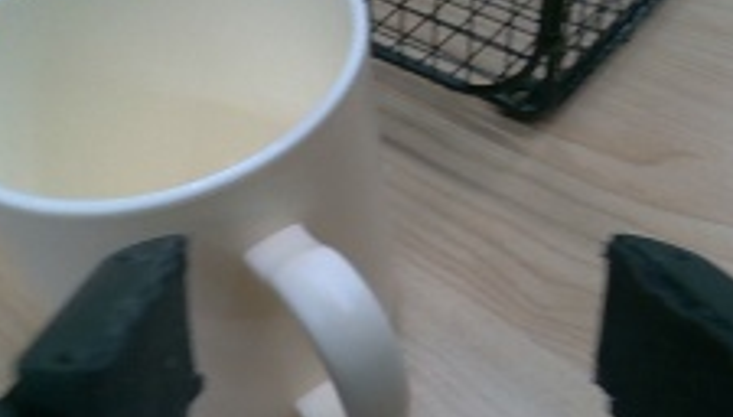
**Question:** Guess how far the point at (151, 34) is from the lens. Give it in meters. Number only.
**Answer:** 0.176

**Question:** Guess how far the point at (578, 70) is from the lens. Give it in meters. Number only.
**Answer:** 0.239

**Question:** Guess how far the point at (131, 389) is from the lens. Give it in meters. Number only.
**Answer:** 0.072

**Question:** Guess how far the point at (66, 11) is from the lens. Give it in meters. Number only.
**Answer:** 0.165

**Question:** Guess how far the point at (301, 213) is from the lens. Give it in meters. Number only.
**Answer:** 0.131

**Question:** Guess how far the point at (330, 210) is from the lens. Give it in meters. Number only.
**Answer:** 0.138

